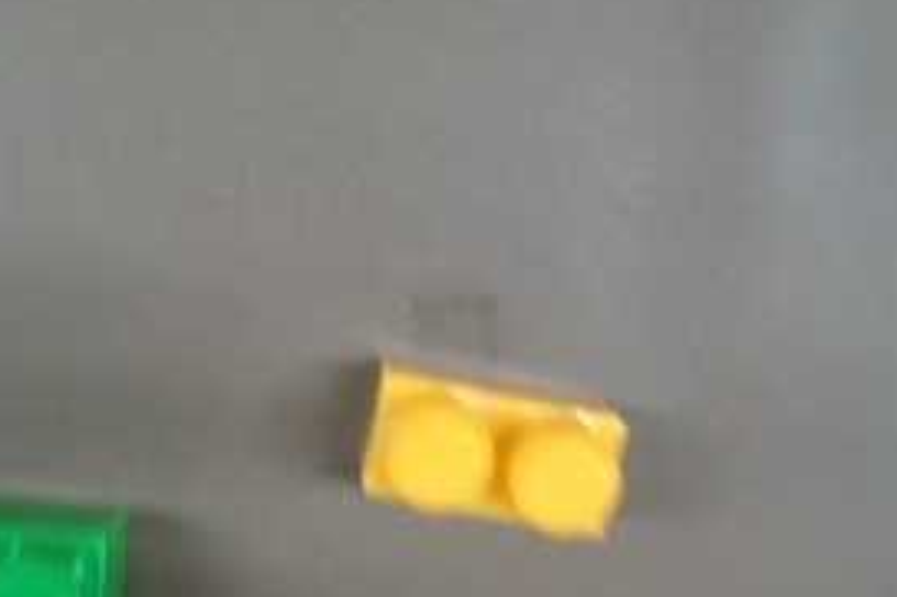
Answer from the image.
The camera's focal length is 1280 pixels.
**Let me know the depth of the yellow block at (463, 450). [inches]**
~12.3 inches.

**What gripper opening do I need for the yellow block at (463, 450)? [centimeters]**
~3.3 centimeters.

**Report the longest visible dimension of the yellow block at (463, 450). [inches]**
~2.5 inches.

